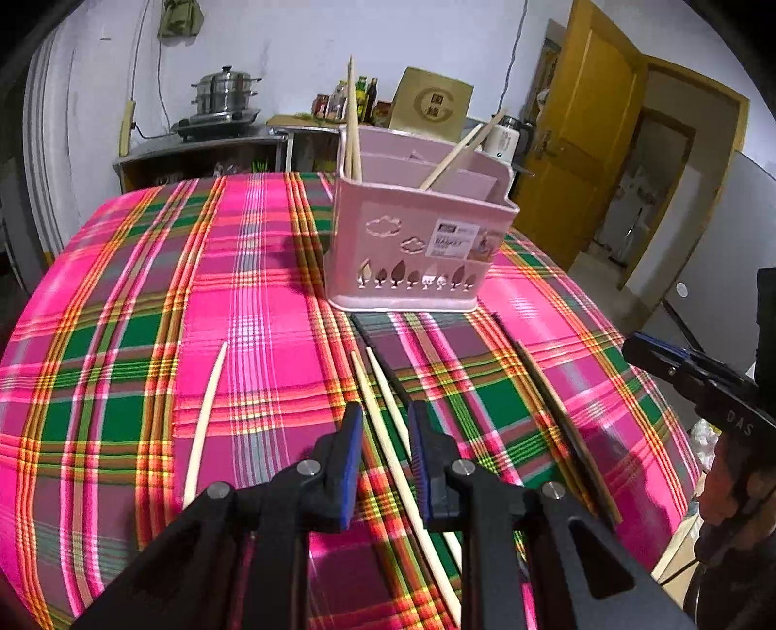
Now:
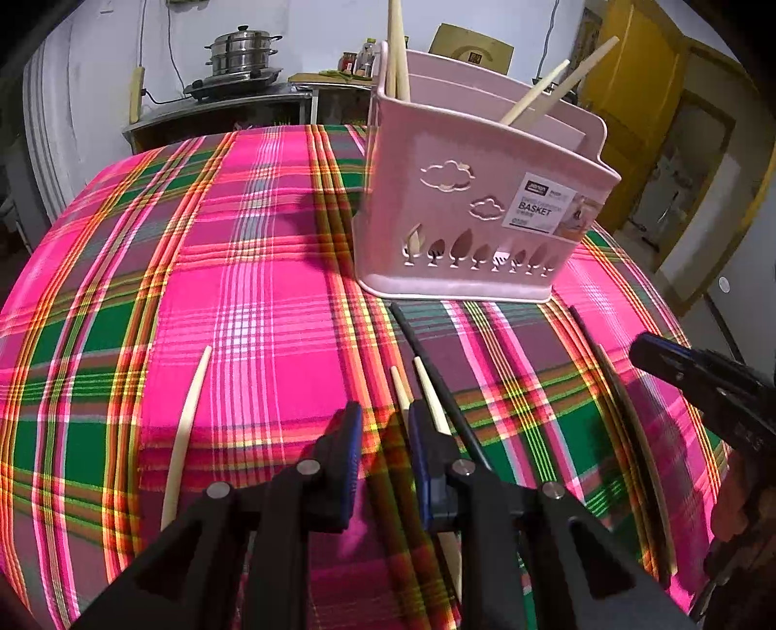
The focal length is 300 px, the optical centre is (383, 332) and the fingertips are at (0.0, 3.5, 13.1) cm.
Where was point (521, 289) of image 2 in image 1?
[448, 302]
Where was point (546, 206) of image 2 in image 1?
[457, 239]
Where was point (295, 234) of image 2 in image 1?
[281, 267]
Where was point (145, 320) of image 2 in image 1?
[173, 325]
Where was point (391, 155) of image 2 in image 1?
[346, 216]
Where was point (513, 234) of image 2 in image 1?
[435, 261]
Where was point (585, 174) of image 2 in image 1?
[486, 214]
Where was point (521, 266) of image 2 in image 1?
[446, 284]
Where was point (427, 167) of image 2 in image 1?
[370, 222]
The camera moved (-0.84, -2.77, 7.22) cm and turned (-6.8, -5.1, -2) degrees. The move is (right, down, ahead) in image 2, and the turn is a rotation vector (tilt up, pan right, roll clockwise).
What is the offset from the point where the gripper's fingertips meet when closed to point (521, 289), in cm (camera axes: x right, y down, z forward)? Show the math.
In image 1: (448, 302)
Lens distortion: too large to triangulate
Depth by eye ≈ 18.7 cm
Right of the camera ≈ 9.3 cm
Down from the camera ≈ -2.9 cm
Offset = (right, down, depth) - fingertips = (9.3, -2.9, 18.7) - (0.0, 3.5, 13.1) = (9.3, -6.4, 5.6) cm
Is that point where the fingertips would close? no
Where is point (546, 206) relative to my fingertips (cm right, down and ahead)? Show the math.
In image 1: (457, 239)
Lens distortion: too large to triangulate
Depth by eye ≈ 13.4 cm
Right of the camera ≈ 8.8 cm
Down from the camera ≈ -6.9 cm
Offset = (right, down, depth) - fingertips = (8.8, -6.9, 13.4) - (0.0, 3.5, 13.1) = (8.8, -10.4, 0.3) cm
Is that point where the fingertips would close? no
